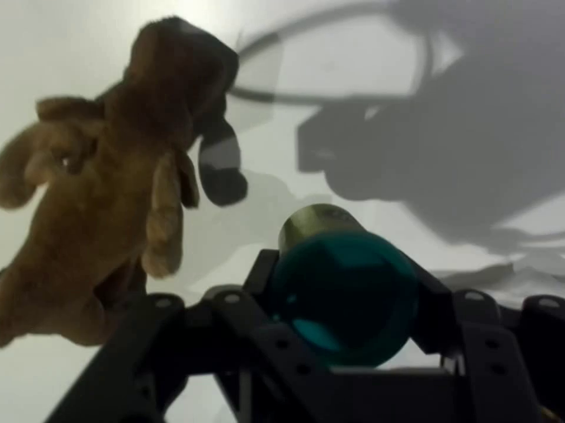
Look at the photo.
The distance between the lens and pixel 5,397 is 14.8 in.
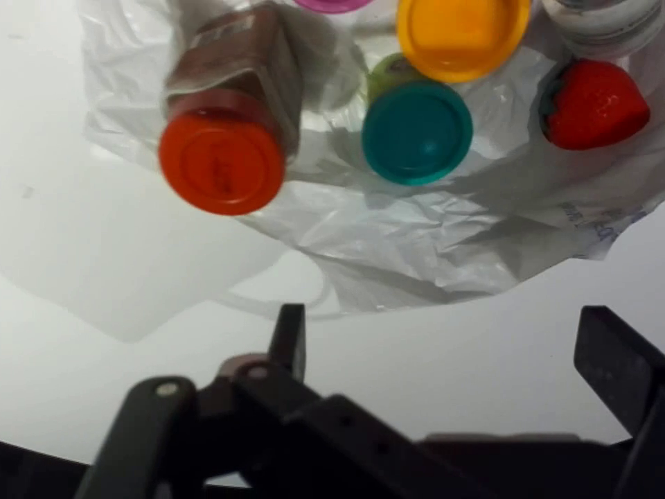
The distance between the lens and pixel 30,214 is 12.9 in.
